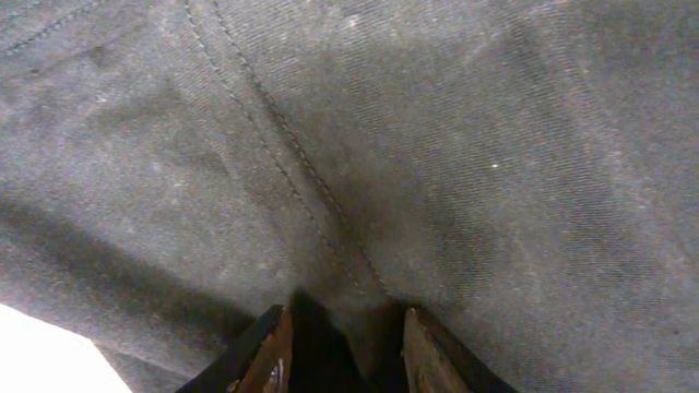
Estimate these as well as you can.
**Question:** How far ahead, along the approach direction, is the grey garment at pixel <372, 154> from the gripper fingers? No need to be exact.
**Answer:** The grey garment at pixel <372, 154> is 2 cm ahead.

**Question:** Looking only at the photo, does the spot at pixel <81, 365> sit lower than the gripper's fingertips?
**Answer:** Yes.

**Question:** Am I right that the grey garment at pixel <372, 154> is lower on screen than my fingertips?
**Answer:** No.

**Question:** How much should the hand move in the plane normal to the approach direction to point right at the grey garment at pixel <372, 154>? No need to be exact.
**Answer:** The sideways and vertical offset from the gripper's axis to the grey garment at pixel <372, 154> is 1 cm right and 4 cm up.

